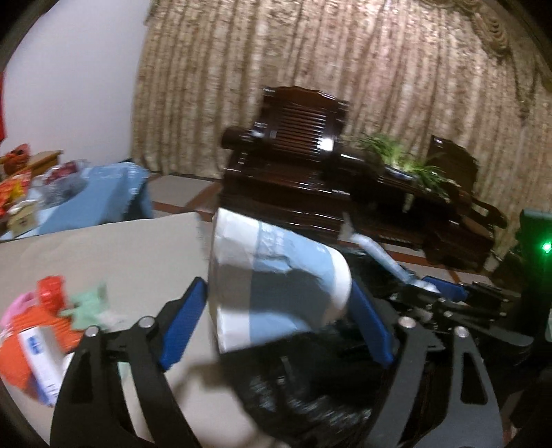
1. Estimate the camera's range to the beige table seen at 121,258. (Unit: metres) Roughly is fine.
About 0.3 metres.
